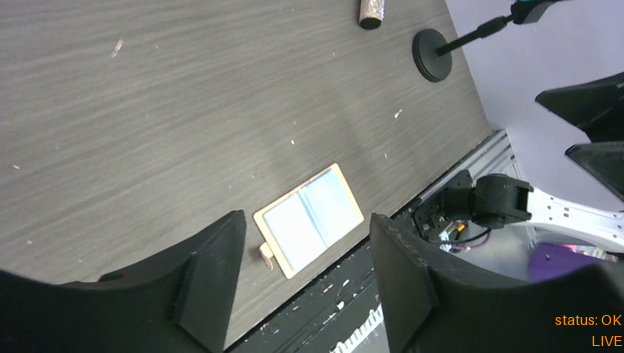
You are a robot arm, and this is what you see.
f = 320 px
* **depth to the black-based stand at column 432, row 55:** 63.8 cm
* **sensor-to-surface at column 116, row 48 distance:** 35.6 cm
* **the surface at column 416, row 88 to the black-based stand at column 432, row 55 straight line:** 8.3 cm
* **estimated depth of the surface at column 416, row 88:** 62.3 cm
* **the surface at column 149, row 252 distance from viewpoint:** 35.4 cm
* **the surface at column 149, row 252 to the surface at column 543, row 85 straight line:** 80.0 cm
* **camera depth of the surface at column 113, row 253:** 33.6 cm
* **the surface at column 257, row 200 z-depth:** 42.8 cm
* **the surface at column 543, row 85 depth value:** 67.4 cm
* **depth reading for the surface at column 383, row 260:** 12.2 cm
